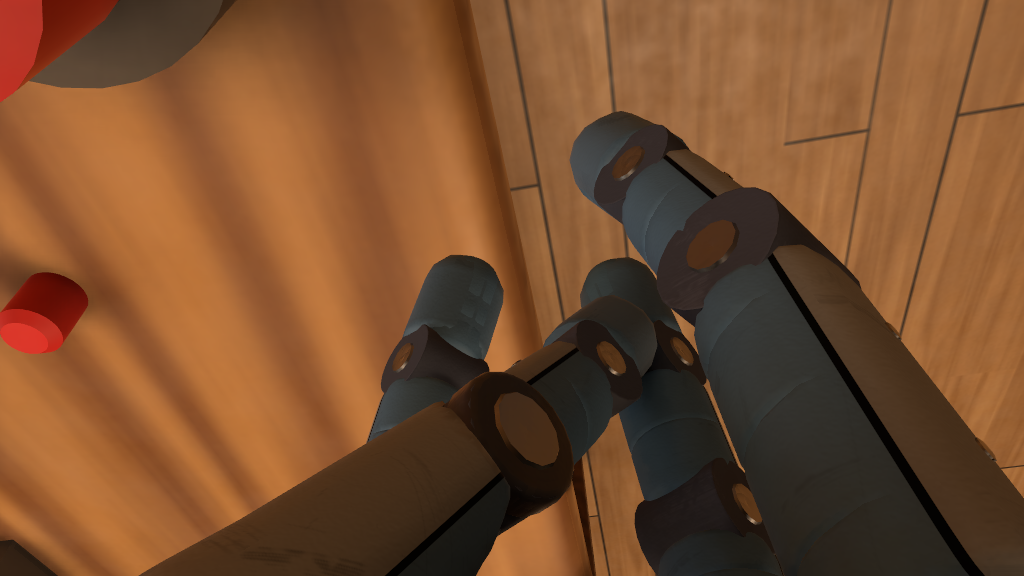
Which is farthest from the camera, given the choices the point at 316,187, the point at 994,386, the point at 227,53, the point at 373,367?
the point at 994,386

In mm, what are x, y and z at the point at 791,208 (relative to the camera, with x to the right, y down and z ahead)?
(473, -134, 1163)

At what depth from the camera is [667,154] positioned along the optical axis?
0.342 feet

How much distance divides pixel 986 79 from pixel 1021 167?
19.6cm

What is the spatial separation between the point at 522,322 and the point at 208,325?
11.6cm

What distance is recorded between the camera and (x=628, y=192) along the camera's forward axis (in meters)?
0.106

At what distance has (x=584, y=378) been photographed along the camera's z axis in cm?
10.3

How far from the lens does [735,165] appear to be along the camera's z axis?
110.7 centimetres

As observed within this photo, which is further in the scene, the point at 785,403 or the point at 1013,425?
the point at 1013,425

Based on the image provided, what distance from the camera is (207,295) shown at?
0.793 ft

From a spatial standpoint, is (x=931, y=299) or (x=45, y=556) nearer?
(x=45, y=556)

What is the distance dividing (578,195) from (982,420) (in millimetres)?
1124

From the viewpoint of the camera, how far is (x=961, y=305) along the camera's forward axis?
1315 mm

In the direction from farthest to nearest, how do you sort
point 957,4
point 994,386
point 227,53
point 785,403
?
point 994,386
point 957,4
point 227,53
point 785,403

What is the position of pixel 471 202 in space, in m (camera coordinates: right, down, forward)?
(-0.013, -0.028, 0.222)

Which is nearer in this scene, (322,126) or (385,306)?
(322,126)

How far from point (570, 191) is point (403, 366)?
40.05 inches

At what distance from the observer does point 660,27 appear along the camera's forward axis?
0.961 meters

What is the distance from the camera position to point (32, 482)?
310mm

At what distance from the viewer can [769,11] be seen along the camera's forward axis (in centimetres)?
95.1

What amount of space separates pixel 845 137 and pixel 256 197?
1.073 meters

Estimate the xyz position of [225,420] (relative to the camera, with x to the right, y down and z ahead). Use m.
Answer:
(-0.119, 0.055, 0.286)

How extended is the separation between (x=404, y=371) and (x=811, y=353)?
0.088m
